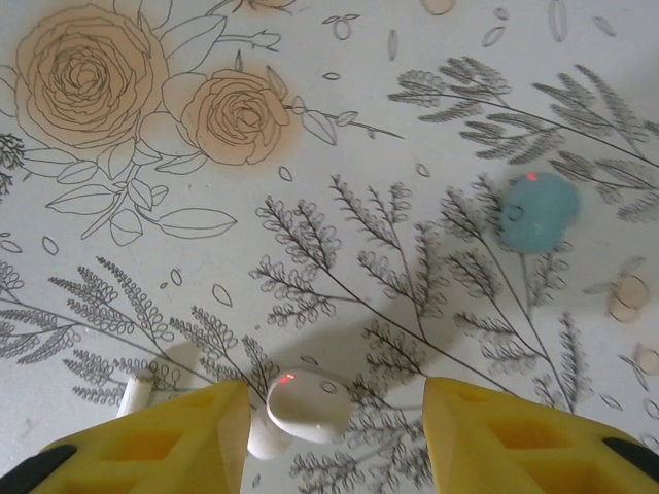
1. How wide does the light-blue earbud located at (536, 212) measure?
1.6 centimetres or so.
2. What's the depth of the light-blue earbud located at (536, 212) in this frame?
It's about 9.8 centimetres away.
